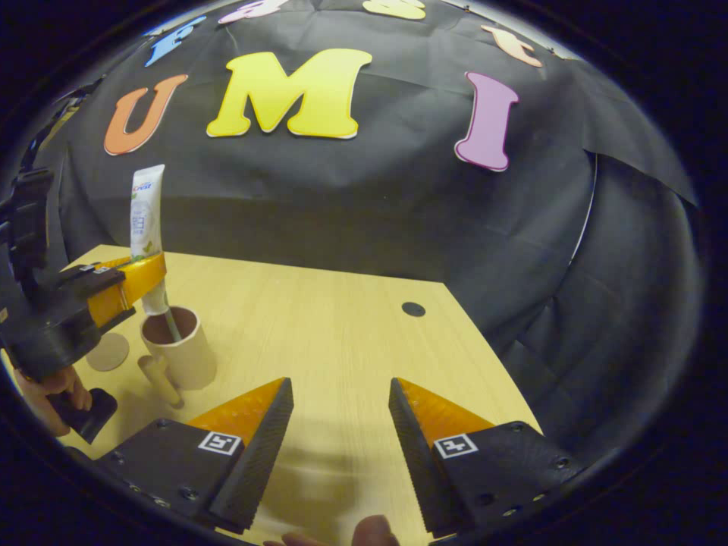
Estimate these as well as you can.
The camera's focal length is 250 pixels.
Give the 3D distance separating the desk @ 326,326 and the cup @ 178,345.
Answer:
The distance is about 26.1 centimetres.
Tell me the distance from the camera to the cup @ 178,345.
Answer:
Roughly 19.1 centimetres.
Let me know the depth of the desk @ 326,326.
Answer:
Roughly 41.7 centimetres.
